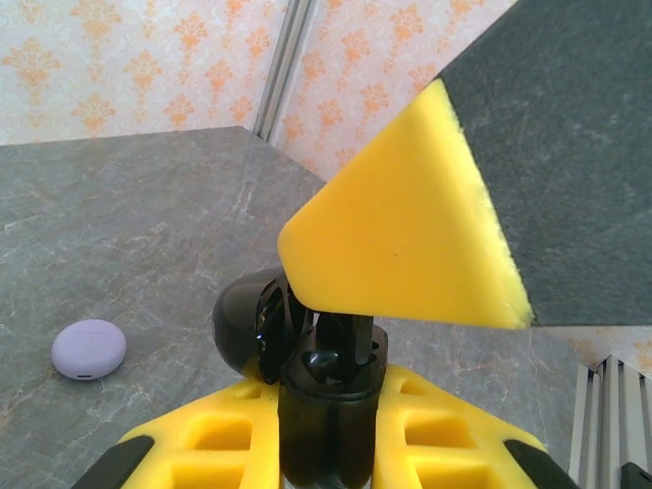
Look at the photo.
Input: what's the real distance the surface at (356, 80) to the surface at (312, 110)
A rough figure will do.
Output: Approximately 109 mm
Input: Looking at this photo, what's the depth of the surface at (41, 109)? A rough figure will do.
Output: Approximately 498 mm
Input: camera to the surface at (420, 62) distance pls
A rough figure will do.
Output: Approximately 638 mm
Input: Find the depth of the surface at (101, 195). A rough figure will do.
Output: Approximately 473 mm
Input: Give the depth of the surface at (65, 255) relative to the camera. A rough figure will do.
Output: Approximately 381 mm
